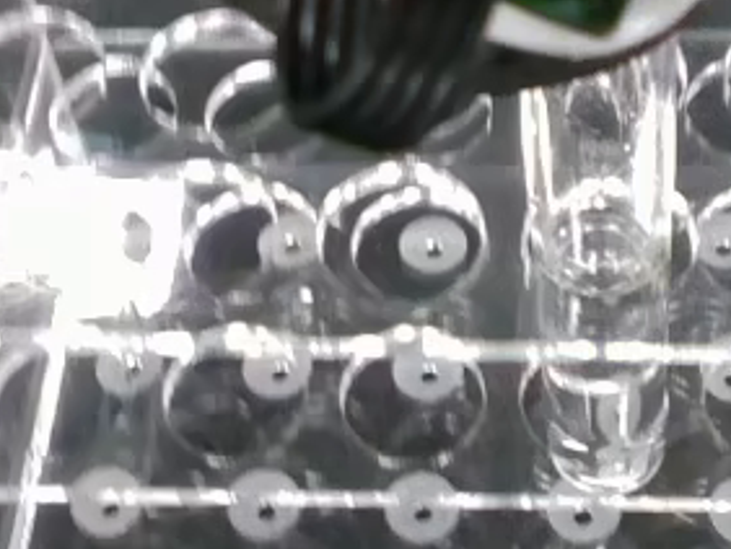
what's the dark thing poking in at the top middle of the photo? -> a black ridged object, maybe a gripper finger
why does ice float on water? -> ice is less dense than liquid water because water expands when it freezes.
Depth reading at the spot located at 597,317? Report lengths in cm. A rough figure will do. Number only. -> 18
Estimate depth: the spot at pixel 553,221. Report lengths in cm. A rough figure will do. Number only. -> 18
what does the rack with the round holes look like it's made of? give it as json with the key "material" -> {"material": "clear plastic"}
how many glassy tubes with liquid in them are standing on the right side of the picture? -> there is one.
